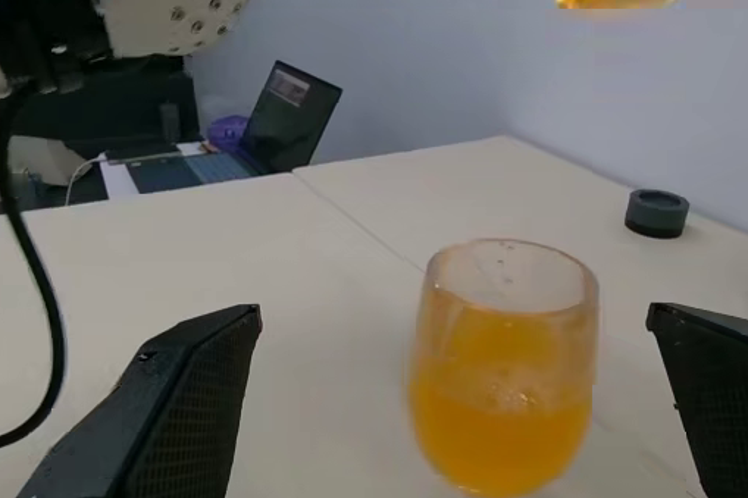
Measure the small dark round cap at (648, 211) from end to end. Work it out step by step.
Real size ~ 6.1 cm
Endpoints: (628, 207), (685, 220)
Size in pixels = sqrt((685 - 628)**2 + (220 - 207)**2) = 58 px
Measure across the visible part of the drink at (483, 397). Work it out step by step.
Real size ~ 6.5 cm
Endpoints: (411, 389), (589, 410)
Size in pixels = sqrt((589 - 411)**2 + (410 - 389)**2) = 179 px
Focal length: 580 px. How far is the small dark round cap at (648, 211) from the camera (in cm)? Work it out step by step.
Depth = focal length * real size / size in pixels = 580 * 6.1 / 58 = 61.0 cm
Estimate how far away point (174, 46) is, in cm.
24.1
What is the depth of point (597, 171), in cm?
82.4
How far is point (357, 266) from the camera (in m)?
0.556
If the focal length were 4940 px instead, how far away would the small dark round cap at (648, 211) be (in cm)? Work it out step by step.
Depth = focal length * real size / size in pixels = 4940 * 6.1 / 58 = 519.6 cm
